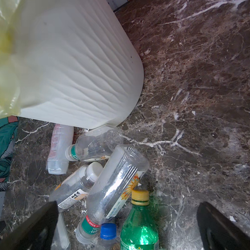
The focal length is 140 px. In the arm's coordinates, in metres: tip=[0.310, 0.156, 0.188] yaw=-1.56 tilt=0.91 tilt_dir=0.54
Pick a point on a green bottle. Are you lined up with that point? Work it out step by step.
Green bottle: at (139, 229)
Where the gripper would land if lowered vertically: (183, 187)
Error right in the picture ~ -0.062 m
Error up in the picture ~ -0.057 m
Picture right, in the arm's axes = (cos(yaw), sin(yaw)) = (cos(-1.56), sin(-1.56)) = (0.011, -1.000)
Picture up, in the arm's axes = (-sin(yaw), cos(yaw)) = (1.000, 0.011)
Move = error right * picture right + error up * picture up = -0.062 * (0.011, -1.000) + (-0.057) * (1.000, 0.011) = (-0.058, 0.061) m
Target = tip + move = (0.310, 0.156) + (-0.058, 0.061) = (0.252, 0.217) m
Length of the move = sqrt((-0.058)**2 + 0.061**2) = 0.084 m
Lined up (within 0.02 m)? 0.084 >= 0.02, so no
